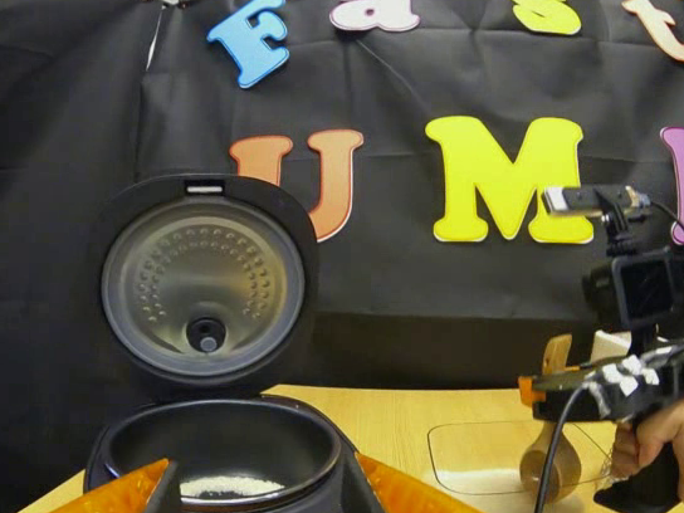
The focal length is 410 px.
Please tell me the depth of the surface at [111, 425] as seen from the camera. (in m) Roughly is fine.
0.27 metres
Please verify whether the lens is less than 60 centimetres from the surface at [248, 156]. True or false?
False
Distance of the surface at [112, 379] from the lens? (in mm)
826 millimetres
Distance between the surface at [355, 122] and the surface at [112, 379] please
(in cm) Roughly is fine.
91 centimetres
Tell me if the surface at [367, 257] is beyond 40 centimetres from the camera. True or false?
True
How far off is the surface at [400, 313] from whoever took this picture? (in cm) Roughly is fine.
80 centimetres
